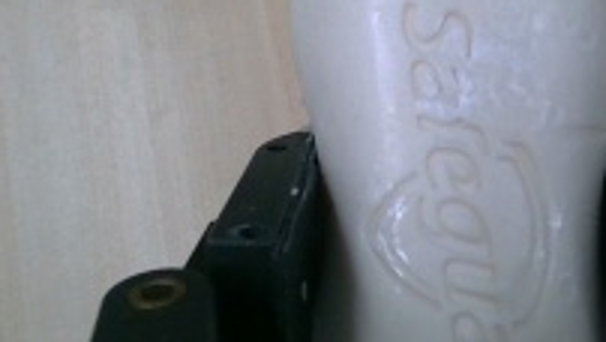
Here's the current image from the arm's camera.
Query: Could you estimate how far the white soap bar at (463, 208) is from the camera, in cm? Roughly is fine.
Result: 7 cm
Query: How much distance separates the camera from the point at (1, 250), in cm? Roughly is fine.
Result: 19 cm
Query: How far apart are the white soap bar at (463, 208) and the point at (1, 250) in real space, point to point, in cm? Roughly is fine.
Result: 16 cm
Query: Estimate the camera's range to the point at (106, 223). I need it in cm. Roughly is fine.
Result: 19 cm
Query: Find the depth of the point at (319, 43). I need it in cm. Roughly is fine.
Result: 8 cm
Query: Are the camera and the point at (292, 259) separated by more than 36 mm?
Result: yes
